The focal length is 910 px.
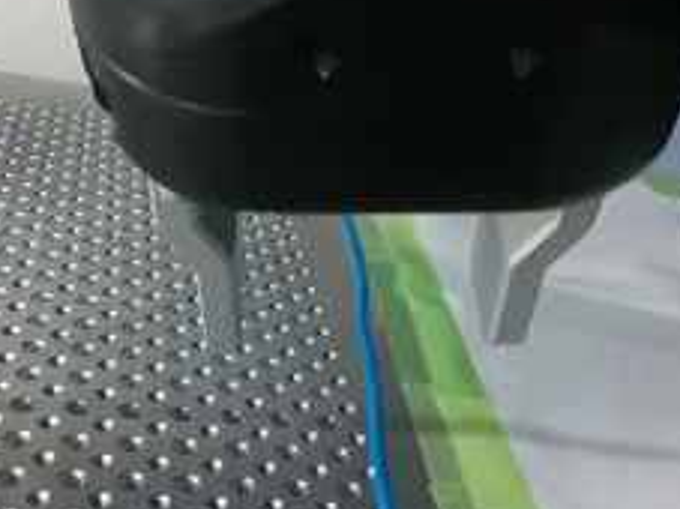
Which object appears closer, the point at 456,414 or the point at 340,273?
the point at 456,414

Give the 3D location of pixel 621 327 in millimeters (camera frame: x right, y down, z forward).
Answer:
(163, 43, 538)

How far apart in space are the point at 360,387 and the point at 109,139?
28.4 cm

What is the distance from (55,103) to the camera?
2.066ft

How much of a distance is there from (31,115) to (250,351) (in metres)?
0.29

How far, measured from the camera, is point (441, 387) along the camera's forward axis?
411 millimetres

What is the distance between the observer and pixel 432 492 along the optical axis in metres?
0.34

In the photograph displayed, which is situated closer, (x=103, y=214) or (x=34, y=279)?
(x=34, y=279)

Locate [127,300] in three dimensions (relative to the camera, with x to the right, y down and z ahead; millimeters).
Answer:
(-99, 22, 418)

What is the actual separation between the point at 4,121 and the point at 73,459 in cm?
33.2

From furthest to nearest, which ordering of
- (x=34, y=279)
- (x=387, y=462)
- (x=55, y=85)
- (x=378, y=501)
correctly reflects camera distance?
(x=55, y=85) → (x=34, y=279) → (x=387, y=462) → (x=378, y=501)

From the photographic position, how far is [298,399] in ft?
1.24

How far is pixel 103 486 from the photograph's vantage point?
307 millimetres

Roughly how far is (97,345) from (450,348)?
170 millimetres

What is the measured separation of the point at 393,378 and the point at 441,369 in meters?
0.03

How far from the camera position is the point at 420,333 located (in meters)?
0.45

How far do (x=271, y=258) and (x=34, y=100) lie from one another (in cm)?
24.8

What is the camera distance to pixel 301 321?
438mm

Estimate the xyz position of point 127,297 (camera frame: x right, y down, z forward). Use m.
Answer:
(-0.099, 0.020, 0.420)

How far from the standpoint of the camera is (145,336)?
39.4 centimetres

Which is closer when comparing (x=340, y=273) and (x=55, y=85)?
(x=340, y=273)

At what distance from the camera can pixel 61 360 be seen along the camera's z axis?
0.37m

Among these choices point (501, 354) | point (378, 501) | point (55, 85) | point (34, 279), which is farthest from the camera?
point (55, 85)
